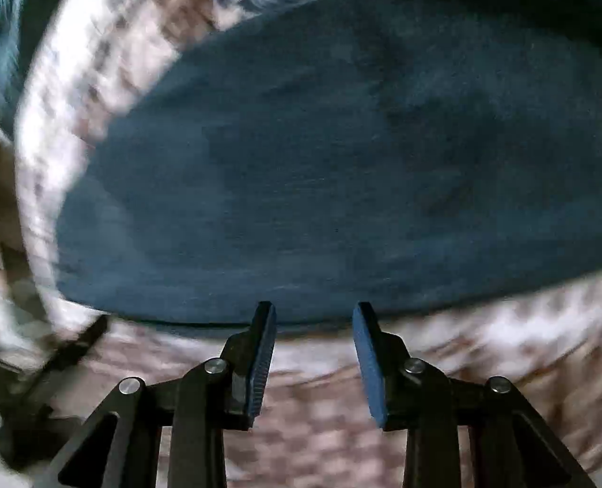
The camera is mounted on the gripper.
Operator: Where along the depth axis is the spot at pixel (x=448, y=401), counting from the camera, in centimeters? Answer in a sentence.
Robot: The spot at pixel (x=448, y=401) sits about 5.3 centimetres away.
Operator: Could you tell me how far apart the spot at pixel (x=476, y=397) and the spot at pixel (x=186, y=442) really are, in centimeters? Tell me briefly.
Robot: Around 6.7 centimetres.
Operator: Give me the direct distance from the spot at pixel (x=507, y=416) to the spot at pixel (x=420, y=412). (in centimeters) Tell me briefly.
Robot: About 2.2 centimetres apart.
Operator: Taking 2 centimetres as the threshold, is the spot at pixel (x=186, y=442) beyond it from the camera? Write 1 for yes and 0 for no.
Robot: 1
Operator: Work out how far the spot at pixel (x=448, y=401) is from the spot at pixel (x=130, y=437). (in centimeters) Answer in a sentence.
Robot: That's roughly 7.2 centimetres.
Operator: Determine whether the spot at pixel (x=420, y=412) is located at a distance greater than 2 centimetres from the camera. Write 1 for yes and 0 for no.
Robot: 1
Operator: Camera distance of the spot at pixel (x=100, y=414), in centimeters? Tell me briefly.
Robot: Around 5.3 centimetres.
